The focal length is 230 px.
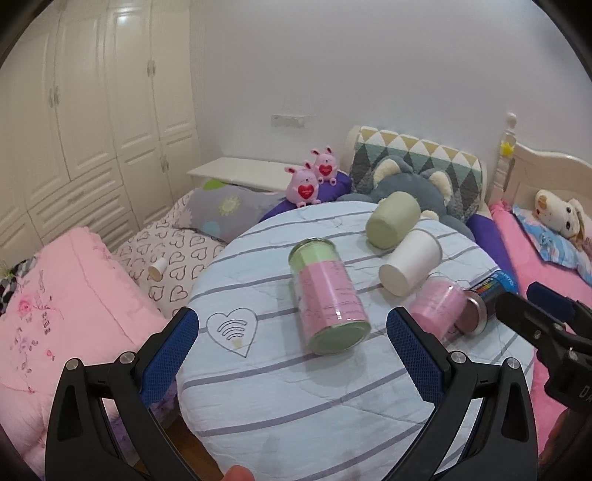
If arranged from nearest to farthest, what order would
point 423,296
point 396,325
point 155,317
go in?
point 396,325 < point 423,296 < point 155,317

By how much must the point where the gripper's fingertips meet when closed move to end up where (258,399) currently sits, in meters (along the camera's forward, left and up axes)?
(0.058, 0.033, -0.121)

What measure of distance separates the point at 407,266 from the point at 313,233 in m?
0.192

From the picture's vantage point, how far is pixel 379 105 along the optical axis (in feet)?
3.298

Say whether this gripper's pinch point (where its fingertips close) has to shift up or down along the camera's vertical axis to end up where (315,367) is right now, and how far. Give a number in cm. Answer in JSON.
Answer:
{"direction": "down", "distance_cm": 9.9}

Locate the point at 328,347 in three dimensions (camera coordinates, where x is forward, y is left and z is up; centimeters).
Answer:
(22.0, -3.9, -11.0)

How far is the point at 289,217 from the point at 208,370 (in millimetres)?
332

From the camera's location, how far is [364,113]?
3.536ft

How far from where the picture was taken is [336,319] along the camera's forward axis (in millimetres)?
202

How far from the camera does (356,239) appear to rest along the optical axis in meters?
0.405

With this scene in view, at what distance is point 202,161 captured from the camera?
193.4cm

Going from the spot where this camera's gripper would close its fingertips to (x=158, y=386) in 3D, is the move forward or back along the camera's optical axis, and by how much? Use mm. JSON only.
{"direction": "back", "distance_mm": 68}

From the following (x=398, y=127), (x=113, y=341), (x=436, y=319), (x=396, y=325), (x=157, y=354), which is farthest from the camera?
(x=398, y=127)

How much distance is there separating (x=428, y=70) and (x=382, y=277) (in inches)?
45.83

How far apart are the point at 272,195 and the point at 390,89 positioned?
2.852ft

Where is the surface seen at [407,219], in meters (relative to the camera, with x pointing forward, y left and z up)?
(0.365, -0.205, 0.042)

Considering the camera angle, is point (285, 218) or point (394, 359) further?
point (285, 218)

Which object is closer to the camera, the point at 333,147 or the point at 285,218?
the point at 285,218

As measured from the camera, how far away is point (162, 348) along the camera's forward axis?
7.3 centimetres

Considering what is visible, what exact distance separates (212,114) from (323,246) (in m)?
1.816

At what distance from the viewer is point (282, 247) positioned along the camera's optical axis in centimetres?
38.6

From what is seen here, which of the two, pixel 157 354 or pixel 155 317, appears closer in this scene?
pixel 157 354

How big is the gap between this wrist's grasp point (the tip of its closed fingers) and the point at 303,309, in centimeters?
10.9

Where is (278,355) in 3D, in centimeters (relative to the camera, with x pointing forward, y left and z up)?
(23.1, 1.5, -12.4)

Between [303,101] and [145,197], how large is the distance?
4.594 feet

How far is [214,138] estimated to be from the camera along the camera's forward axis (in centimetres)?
172.6

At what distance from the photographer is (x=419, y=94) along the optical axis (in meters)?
0.849
